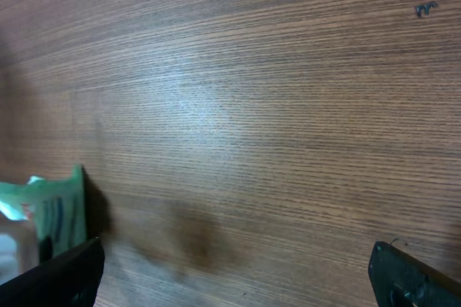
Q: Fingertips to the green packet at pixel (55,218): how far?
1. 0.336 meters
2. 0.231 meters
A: 2
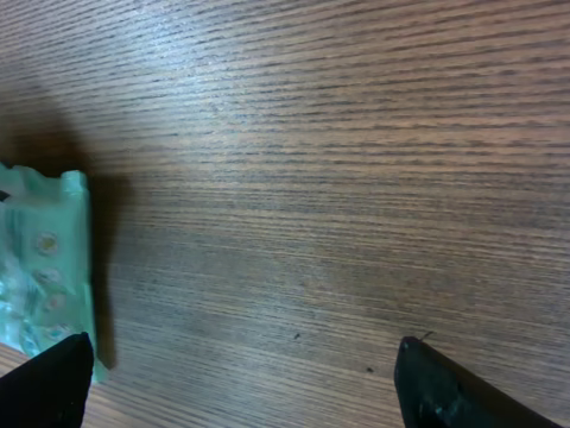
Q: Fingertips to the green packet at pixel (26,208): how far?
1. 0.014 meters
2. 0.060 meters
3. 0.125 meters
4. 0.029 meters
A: 3
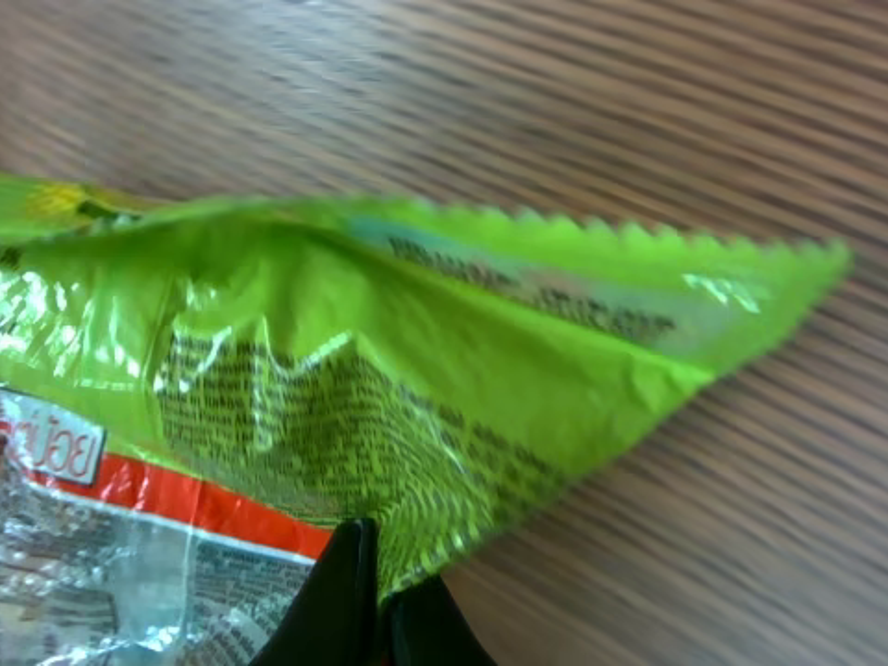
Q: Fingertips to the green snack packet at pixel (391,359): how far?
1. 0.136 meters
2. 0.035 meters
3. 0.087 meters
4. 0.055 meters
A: 2
